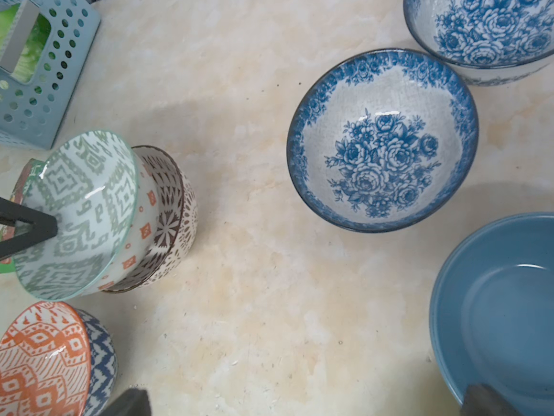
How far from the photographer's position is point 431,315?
0.173 metres

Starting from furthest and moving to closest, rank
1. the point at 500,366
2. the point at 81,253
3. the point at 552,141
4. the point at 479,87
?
1. the point at 81,253
2. the point at 479,87
3. the point at 552,141
4. the point at 500,366

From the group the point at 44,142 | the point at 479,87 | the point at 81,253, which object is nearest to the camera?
the point at 479,87

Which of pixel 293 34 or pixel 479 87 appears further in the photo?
pixel 293 34

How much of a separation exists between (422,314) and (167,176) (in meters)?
0.208

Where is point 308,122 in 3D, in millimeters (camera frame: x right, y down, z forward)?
(25, -60, 241)

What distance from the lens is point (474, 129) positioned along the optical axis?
0.180 metres

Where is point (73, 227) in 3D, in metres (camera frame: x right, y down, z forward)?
(-0.162, 0.014, 0.272)

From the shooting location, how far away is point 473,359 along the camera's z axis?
0.184 metres

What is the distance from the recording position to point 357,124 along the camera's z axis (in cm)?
25.7

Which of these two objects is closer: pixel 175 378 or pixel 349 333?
pixel 349 333

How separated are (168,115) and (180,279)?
17.1cm

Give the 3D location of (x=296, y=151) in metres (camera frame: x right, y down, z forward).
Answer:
(0.015, -0.038, 0.232)

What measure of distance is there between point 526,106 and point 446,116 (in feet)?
0.219

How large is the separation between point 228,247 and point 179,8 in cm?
29.8

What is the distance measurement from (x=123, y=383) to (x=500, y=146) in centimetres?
36.0

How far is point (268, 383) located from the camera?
9.63 inches

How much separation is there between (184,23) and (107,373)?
35.3 centimetres

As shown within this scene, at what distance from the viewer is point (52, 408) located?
11.42 inches

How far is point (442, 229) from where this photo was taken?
0.221 meters

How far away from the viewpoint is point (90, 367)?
247 millimetres

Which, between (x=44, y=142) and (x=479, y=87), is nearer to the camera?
(x=479, y=87)

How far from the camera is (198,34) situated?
0.378 metres
